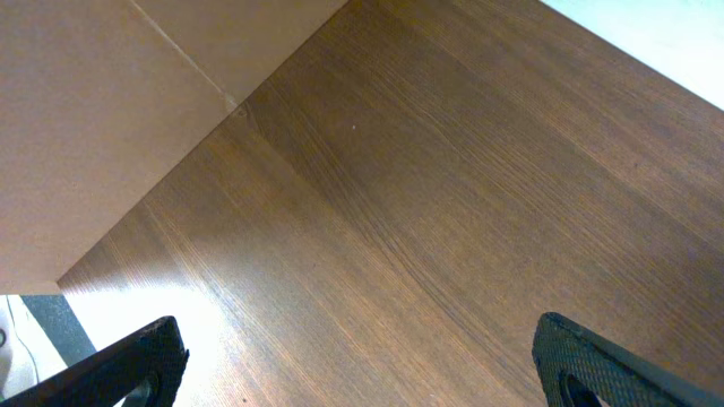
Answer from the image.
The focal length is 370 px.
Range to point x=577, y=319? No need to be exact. About 42 centimeters.
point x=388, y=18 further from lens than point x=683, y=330 Yes.
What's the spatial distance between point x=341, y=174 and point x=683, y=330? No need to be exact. About 44 centimeters.
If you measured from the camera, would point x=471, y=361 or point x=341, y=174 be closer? Point x=471, y=361.
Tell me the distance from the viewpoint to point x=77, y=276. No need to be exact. About 55 centimeters.
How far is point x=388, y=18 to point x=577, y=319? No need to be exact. About 49 centimeters.
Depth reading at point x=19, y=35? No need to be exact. About 33 centimeters.
